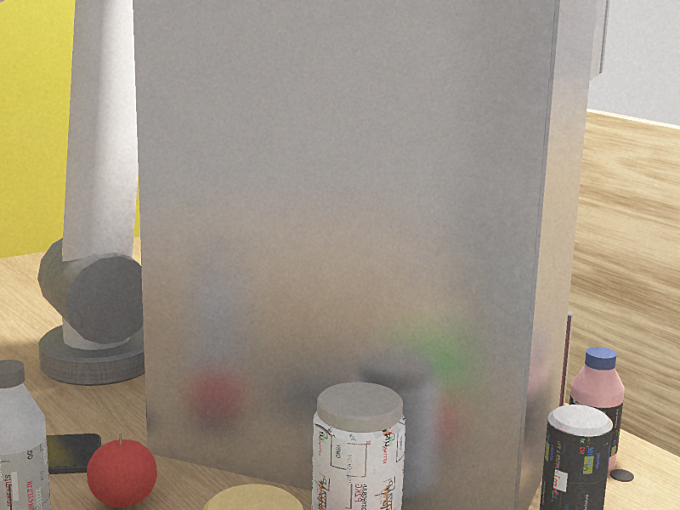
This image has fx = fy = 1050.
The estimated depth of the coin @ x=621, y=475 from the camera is 41.3in.
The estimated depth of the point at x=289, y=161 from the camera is 36.4in.
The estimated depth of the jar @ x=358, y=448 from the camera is 34.4in.
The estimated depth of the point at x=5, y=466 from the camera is 34.1in.
